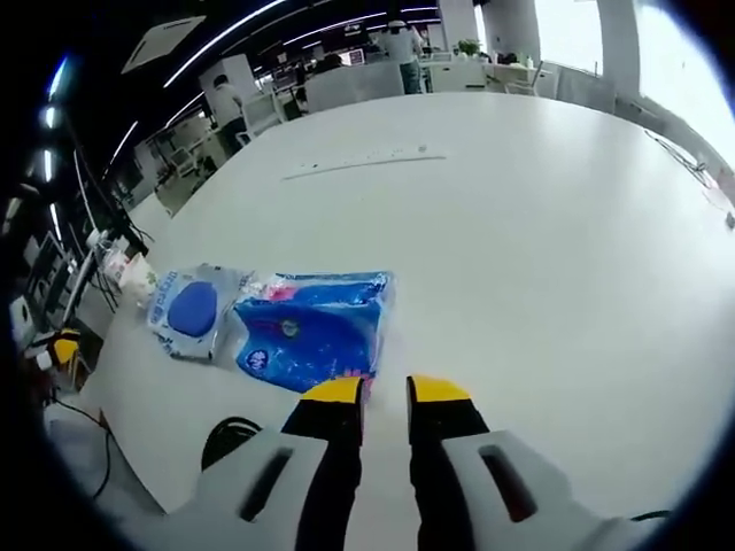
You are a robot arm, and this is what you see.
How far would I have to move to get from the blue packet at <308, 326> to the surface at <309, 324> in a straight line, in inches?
0.1

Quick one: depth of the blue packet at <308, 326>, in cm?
17.7

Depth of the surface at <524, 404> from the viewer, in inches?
4.9

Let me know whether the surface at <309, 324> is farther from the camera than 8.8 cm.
yep

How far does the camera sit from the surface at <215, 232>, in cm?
36.9

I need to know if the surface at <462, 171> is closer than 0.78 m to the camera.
yep

